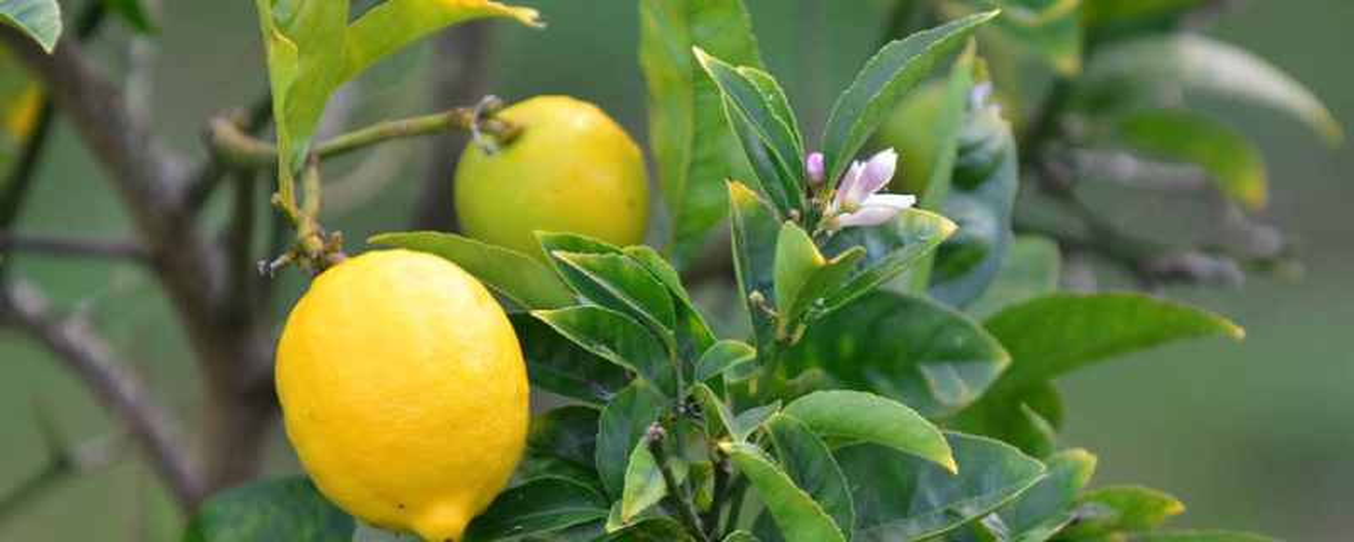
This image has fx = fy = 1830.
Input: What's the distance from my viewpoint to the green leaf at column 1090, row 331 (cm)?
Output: 61.2 cm
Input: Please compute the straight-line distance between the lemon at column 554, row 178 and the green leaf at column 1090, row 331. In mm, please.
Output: 188 mm
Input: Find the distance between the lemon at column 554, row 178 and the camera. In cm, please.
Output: 56.7 cm
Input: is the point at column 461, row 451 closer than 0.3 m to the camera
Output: no
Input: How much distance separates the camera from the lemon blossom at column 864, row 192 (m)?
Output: 0.512 m
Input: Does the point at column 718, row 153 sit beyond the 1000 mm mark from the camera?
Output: no
